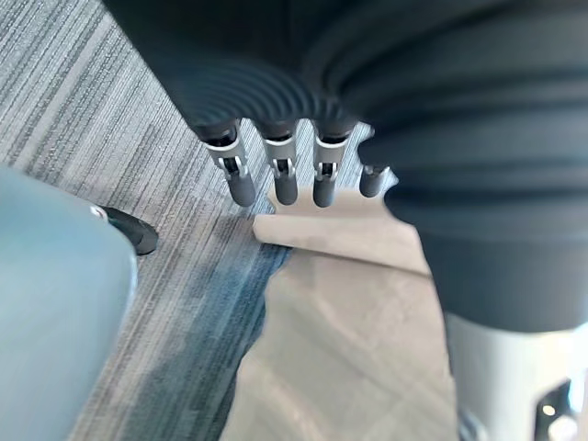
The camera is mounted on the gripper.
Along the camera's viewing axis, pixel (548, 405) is 6.8 cm out.
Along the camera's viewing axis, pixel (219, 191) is 56.7 cm out.
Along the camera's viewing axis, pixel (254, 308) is 61.8 cm out.
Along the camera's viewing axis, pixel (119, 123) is 47.6 cm out.
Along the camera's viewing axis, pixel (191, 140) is 53.3 cm out.
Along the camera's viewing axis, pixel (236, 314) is 59.8 cm out.
